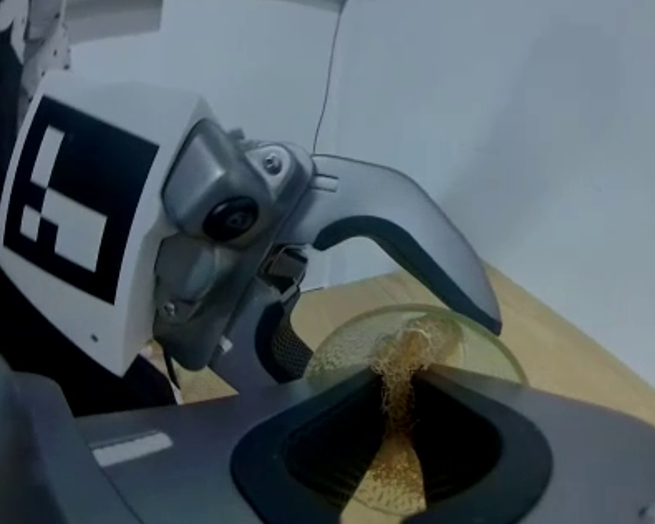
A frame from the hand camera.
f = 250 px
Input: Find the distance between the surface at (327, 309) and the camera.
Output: 40.0 centimetres
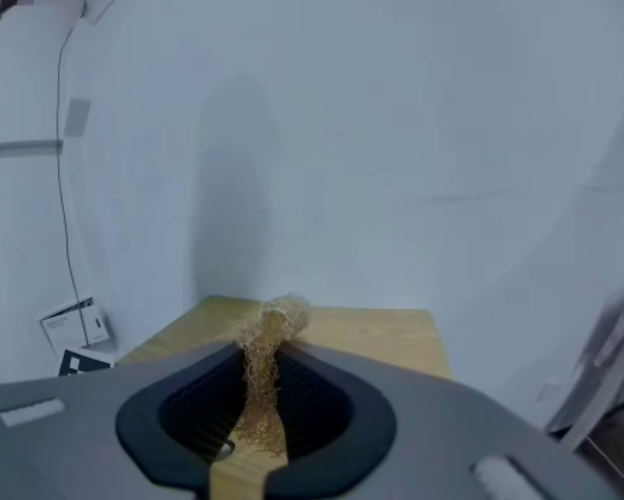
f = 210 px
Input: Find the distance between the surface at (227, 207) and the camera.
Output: 49.7 centimetres
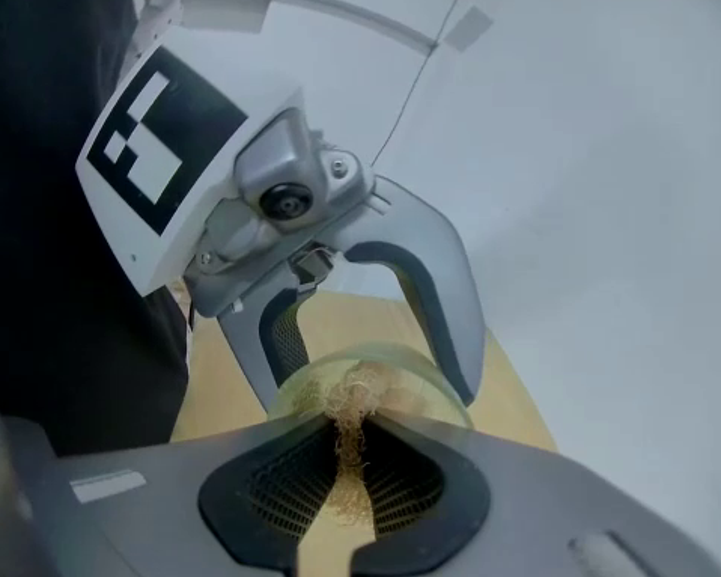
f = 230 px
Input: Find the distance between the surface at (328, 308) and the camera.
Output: 40.1 centimetres
